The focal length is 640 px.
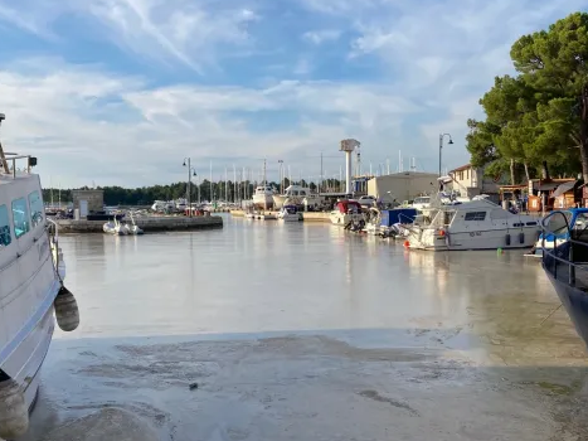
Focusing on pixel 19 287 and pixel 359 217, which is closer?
pixel 19 287

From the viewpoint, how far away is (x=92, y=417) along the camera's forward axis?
8070 mm

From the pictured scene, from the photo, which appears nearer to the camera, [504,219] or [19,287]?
[19,287]

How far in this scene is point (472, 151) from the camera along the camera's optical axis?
2100 inches

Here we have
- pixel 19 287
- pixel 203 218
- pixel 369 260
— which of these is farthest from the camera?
pixel 203 218

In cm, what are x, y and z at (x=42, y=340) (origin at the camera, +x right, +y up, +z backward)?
(-342, -163, -850)

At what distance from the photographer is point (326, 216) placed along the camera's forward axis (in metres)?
77.8

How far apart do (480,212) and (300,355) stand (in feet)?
83.7

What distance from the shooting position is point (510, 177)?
5625 cm

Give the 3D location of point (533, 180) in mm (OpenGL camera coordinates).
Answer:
(17934, 2925, -49359)

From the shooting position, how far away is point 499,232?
1353 inches

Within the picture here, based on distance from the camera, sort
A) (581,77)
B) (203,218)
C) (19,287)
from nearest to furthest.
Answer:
(19,287) < (581,77) < (203,218)

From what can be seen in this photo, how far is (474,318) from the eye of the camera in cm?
1492

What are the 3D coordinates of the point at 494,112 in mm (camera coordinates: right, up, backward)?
(13657, 7315, -45067)

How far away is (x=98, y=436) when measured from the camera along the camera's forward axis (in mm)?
7450

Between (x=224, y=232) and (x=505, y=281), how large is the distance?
42271mm

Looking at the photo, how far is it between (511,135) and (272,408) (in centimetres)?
3738

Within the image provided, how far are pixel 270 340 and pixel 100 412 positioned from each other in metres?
4.64

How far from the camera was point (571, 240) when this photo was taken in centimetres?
1103

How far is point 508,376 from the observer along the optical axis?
9.94 meters

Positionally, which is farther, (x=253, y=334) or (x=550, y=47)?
(x=550, y=47)

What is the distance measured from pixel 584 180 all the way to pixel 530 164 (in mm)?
6524

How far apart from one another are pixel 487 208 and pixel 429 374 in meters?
26.3
